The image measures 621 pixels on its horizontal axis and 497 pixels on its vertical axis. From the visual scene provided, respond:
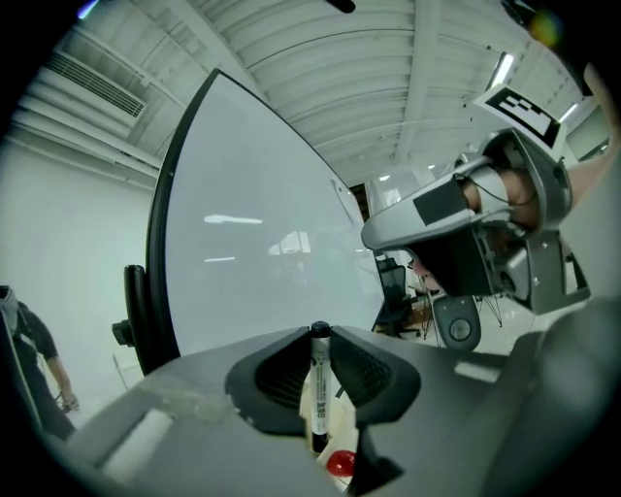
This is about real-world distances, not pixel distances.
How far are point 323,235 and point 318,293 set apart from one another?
189mm

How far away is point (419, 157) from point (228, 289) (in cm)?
323.7

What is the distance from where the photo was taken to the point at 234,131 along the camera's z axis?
23.6 cm

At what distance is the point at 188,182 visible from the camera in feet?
0.481

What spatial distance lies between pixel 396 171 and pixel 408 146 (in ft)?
1.931

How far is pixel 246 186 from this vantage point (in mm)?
239

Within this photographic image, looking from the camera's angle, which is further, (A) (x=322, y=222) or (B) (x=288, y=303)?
(A) (x=322, y=222)

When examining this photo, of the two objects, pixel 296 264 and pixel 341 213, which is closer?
pixel 296 264

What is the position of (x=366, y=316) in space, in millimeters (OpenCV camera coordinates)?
(235, 293, 598)

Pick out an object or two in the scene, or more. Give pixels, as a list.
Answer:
- person (34, 350)
- marker (319, 387)

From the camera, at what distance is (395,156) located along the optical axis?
2061 mm

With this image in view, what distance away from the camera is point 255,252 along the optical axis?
0.220 meters

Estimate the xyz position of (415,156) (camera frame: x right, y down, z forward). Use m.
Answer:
(1.837, -1.694, 2.047)

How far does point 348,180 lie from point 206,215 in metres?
2.746

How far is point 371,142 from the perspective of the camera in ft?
5.810

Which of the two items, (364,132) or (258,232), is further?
(364,132)

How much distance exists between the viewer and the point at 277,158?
0.355 metres

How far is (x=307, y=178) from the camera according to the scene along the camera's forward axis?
479 millimetres
